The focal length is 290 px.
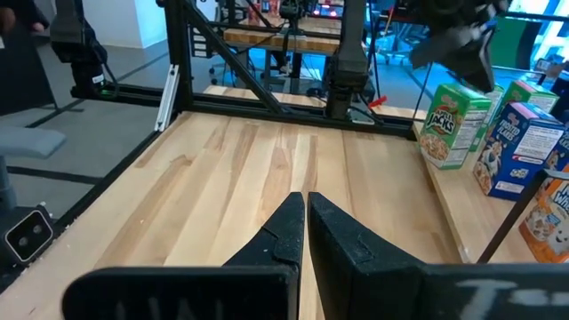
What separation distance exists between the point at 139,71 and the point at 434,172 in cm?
334.0

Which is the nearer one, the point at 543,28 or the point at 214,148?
the point at 214,148

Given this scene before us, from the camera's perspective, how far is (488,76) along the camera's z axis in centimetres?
35.0

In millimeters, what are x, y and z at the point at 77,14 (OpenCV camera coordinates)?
(-424, -297, 596)

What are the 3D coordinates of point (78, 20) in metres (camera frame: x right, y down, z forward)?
(-0.424, -0.287, 0.598)

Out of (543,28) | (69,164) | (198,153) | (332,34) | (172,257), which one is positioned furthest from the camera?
(543,28)

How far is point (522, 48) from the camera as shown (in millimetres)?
3672

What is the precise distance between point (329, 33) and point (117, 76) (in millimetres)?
2305

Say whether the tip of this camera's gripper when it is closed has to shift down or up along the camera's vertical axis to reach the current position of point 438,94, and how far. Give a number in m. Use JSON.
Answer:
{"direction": "up", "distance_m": 0.123}

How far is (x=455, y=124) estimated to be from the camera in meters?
0.441

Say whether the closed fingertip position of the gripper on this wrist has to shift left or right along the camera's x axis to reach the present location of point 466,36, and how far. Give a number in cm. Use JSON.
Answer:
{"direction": "right", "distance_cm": 17.4}

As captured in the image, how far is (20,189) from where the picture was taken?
157.3 cm

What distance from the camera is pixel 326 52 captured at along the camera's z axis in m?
1.551

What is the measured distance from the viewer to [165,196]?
0.430m

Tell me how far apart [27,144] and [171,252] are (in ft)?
1.524

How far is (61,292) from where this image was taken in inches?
11.66

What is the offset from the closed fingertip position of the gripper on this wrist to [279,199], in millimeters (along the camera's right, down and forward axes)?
(-15, 45, 339)

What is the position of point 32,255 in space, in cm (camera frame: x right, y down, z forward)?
(-27.3, 10.6, 31.4)

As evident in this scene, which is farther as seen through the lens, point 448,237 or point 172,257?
point 448,237

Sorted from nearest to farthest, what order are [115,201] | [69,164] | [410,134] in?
[115,201] < [410,134] < [69,164]

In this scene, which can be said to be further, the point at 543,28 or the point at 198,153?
the point at 543,28

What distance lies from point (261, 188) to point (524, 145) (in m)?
0.364

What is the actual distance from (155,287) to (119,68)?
3721mm

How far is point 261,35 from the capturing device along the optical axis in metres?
1.539

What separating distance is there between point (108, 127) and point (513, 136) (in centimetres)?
247.0

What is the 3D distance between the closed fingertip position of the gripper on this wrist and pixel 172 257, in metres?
0.291

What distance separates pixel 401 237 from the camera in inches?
15.77
